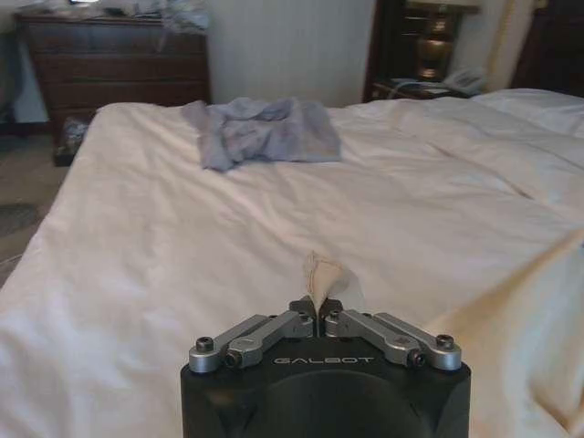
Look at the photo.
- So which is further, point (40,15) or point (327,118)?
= point (40,15)
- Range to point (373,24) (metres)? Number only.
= 3.30
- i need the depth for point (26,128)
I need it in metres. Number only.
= 2.90
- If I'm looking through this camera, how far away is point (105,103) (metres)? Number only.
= 2.57
